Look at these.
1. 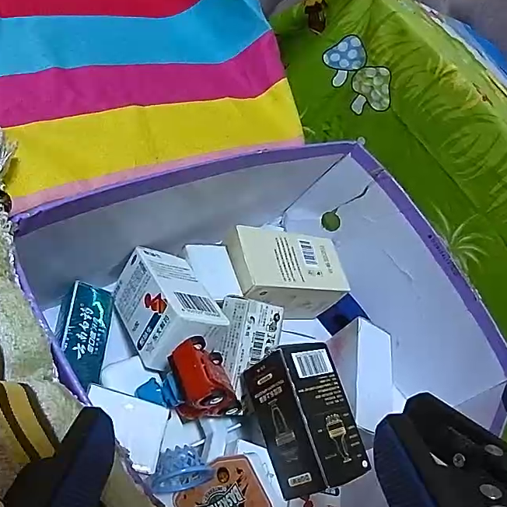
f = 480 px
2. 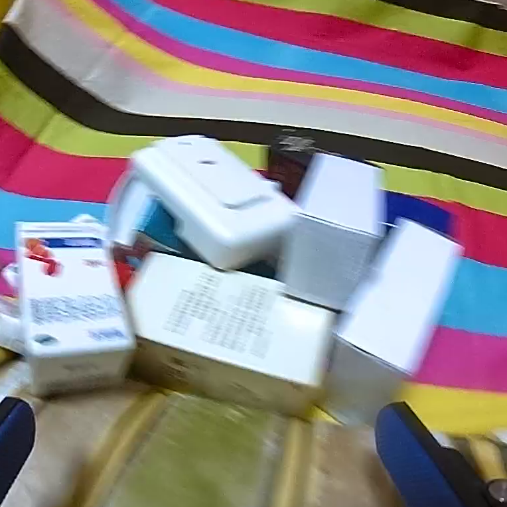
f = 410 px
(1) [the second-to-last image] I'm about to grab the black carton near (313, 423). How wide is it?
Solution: Approximately 5.5 centimeters.
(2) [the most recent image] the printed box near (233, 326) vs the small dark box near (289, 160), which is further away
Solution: Farther: the small dark box
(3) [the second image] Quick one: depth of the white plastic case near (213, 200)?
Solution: Looks like 19.6 centimeters.
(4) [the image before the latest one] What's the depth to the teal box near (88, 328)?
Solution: Estimated at 25.9 centimeters.
